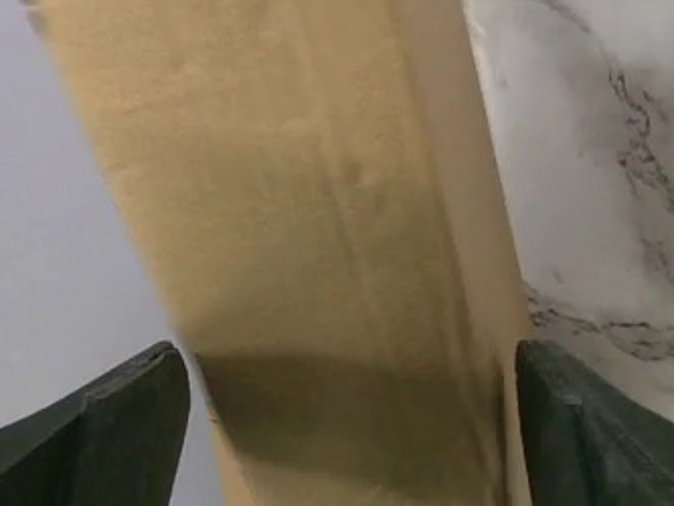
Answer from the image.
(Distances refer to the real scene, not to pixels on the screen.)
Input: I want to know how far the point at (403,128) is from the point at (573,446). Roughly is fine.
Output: They're about 5 centimetres apart.
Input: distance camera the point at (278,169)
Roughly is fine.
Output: It's 11 centimetres away.
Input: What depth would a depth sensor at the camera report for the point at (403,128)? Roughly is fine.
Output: Roughly 11 centimetres.
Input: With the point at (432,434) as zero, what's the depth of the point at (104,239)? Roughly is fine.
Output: It's 19 centimetres deeper.
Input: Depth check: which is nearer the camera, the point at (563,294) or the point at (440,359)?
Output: Pretty sure it's the point at (440,359).
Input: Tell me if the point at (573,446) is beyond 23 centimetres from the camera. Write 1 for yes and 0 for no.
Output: 0
